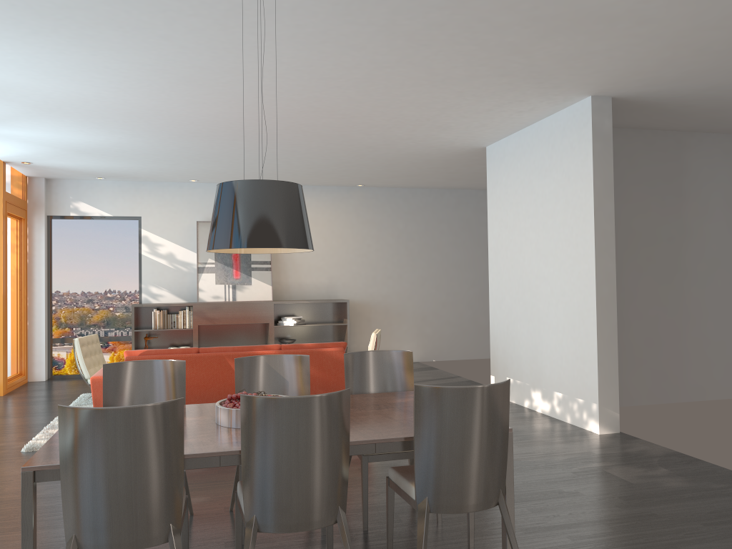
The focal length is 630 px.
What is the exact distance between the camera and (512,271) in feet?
24.4

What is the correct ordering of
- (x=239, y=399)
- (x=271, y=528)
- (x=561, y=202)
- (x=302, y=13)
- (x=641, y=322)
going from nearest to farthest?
(x=271, y=528), (x=239, y=399), (x=302, y=13), (x=561, y=202), (x=641, y=322)

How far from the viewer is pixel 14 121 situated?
21.5ft

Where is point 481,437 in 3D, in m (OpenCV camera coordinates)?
(0.51, 0.75, 2.81)

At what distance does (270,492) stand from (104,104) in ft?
15.2

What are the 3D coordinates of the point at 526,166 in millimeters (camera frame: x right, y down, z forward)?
(1797, -1151, 7100)

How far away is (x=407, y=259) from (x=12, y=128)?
663cm

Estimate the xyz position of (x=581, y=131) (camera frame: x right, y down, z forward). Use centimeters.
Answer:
(206, -131, 607)

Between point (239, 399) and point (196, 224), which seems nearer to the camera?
point (239, 399)

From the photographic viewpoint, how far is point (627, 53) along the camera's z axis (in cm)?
484

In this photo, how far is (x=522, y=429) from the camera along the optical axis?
6068mm

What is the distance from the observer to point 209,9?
3.96m

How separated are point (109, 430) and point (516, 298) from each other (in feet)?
18.6

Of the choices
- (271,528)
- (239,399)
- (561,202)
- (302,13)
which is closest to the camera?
(271,528)

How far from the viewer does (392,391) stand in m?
4.27

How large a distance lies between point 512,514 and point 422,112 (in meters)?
4.36

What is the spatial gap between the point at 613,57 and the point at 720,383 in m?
4.52

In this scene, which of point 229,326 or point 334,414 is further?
point 229,326

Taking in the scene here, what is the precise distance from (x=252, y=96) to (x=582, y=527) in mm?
4384

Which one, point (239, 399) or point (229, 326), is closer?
point (239, 399)

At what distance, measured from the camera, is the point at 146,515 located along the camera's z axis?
2.49 metres

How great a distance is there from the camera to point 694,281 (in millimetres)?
7400

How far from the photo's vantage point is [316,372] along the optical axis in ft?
20.1
